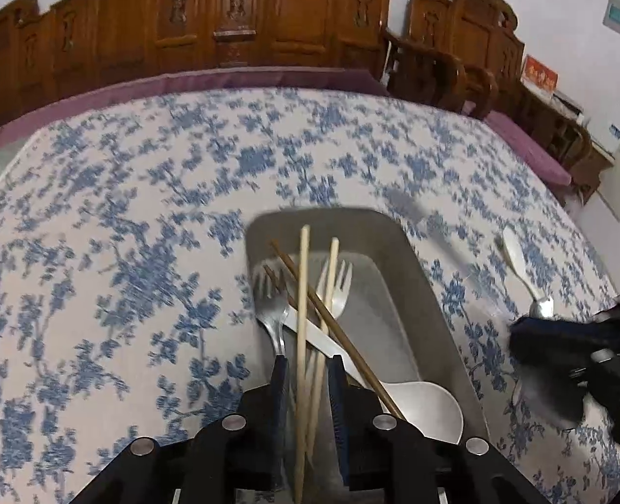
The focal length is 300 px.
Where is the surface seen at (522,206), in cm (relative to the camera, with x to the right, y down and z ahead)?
(35.4, -8.8, 41.3)

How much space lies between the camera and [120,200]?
0.949 feet

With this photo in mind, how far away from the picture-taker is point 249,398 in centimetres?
8.7

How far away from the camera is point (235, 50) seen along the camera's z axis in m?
0.943

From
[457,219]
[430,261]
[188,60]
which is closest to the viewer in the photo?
[430,261]

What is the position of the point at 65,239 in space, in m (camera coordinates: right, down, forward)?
(-0.259, -0.023, 0.245)

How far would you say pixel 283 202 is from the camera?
0.311 metres

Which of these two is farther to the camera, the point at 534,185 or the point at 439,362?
the point at 534,185

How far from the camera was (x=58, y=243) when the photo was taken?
0.240 meters

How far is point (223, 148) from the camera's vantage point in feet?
1.213

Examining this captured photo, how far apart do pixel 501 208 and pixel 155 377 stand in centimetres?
47.6

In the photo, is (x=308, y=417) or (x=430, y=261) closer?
(x=308, y=417)

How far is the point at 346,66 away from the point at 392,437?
1289mm

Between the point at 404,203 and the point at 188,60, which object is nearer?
the point at 404,203

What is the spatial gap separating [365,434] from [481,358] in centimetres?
21.1

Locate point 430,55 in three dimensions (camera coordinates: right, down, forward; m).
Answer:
(0.355, -0.606, 0.717)

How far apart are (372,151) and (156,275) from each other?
32.6cm

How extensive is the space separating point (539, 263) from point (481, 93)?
25.21 inches

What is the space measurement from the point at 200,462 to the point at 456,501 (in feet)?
0.215

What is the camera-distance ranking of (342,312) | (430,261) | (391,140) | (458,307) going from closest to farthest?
1. (342,312)
2. (458,307)
3. (430,261)
4. (391,140)

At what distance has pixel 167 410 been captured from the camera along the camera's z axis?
167mm

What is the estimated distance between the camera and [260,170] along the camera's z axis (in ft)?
1.135

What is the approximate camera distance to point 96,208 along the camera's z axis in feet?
0.912
